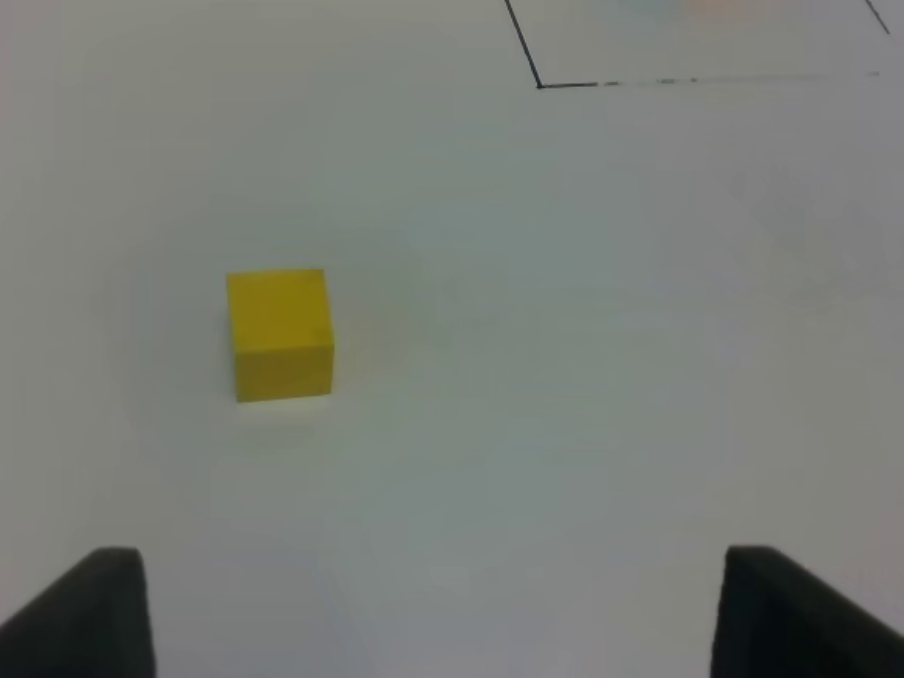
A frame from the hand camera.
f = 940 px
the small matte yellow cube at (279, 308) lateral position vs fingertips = 0.056 m left
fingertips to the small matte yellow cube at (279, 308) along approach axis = 0.244 m
